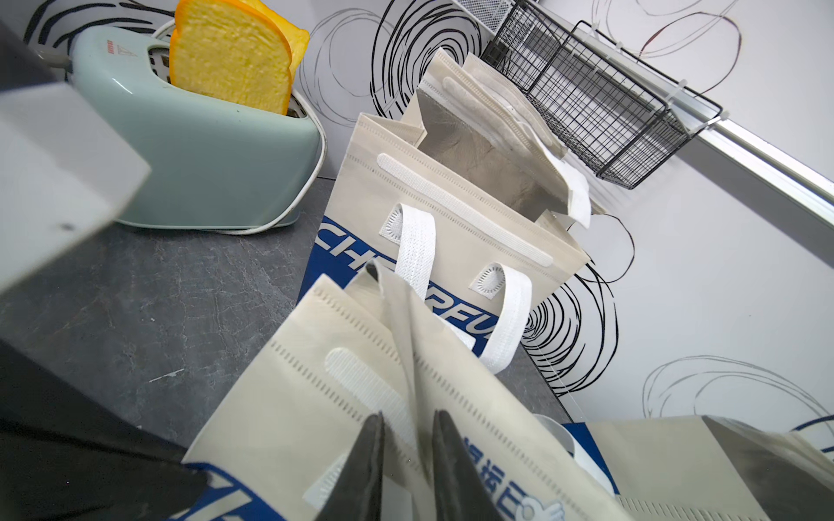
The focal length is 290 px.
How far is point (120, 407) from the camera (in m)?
0.245
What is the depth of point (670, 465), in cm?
17.5
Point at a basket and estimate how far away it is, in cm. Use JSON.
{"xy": [618, 111], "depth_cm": 46.4}
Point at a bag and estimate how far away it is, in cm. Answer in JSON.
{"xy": [392, 181], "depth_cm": 20.6}
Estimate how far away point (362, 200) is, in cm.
21.9
